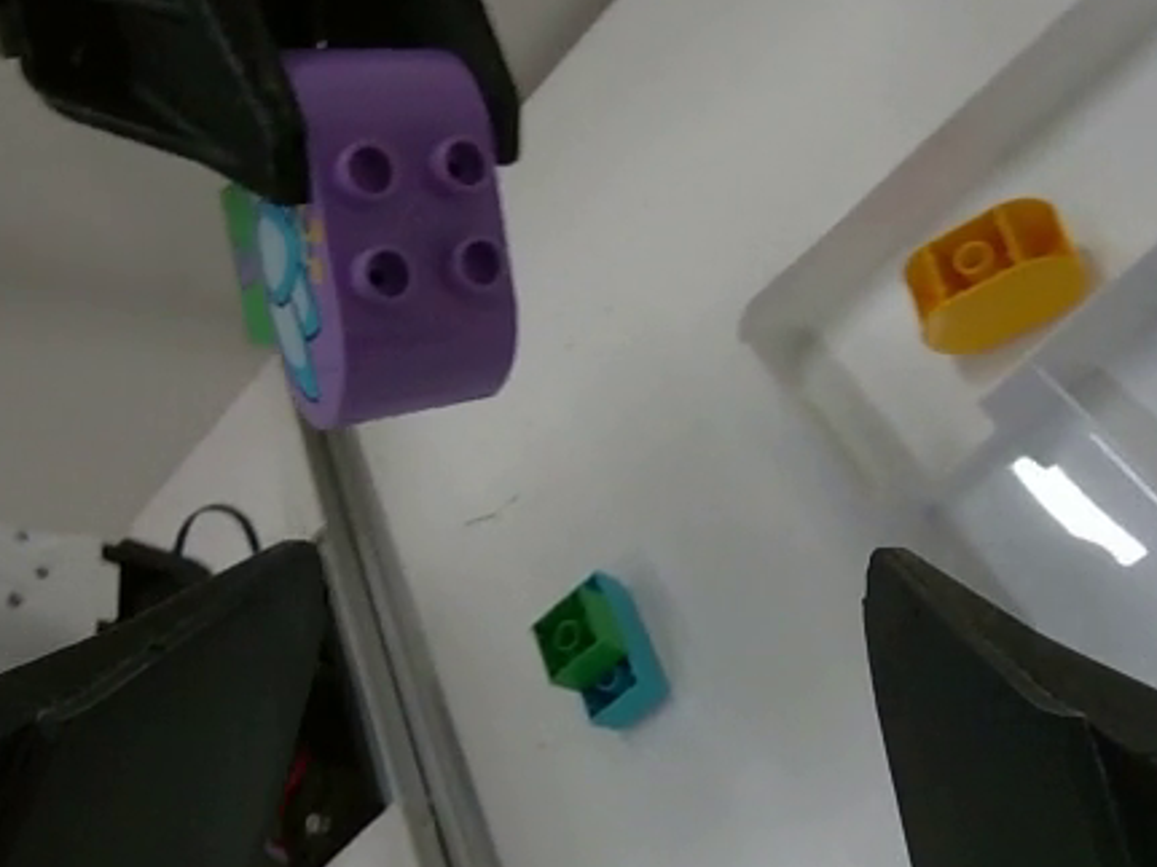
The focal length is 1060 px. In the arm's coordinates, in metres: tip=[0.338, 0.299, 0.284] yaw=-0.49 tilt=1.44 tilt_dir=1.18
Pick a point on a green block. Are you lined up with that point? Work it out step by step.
Green block: at (581, 640)
Where the gripper would land, going straight down: (1125, 834)
Offset right in the image ≈ -0.197 m
Offset up in the image ≈ 0.097 m
Image right, in the arm's axes = (cos(yaw), sin(yaw)) = (cos(-0.49), sin(-0.49)) = (0.882, -0.471)
Image up, in the arm's axes = (-sin(yaw), cos(yaw)) = (0.471, 0.882)
Move = offset right × image right + offset up × image up = -0.197 × (0.882, -0.471) + 0.097 × (0.471, 0.882) = (-0.128, 0.178) m
New position = tip + move = (0.338, 0.299) + (-0.128, 0.178) = (0.210, 0.477) m
Length of the move = √((-0.128)² + 0.178²) = 0.219 m
Lined up (within 0.02 m)? 0.219 ≥ 0.02, so no
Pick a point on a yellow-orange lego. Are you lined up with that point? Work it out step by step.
Yellow-orange lego: at (1002, 272)
Where the gripper would land, going straight down: (1125, 834)
Offset right in the image ≈ 0.011 m (as if seen from straight overhead; perspective puts the point's pixel left of the landing spot)
Offset up in the image ≈ 0.187 m
Image right, in the arm's axes = (cos(yaw), sin(yaw)) = (cos(-0.49), sin(-0.49)) = (0.882, -0.471)
Image up, in the arm's axes = (-sin(yaw), cos(yaw)) = (0.471, 0.882)
Move = offset right × image right + offset up × image up = 0.011 × (0.882, -0.471) + 0.187 × (0.471, 0.882) = (0.098, 0.160) m
New position = tip + move = (0.338, 0.299) + (0.098, 0.160) = (0.436, 0.459) m
Length of the move = √(0.098² + 0.160²) = 0.188 m
Lined up (within 0.02 m)? 0.188 ≥ 0.02, so no
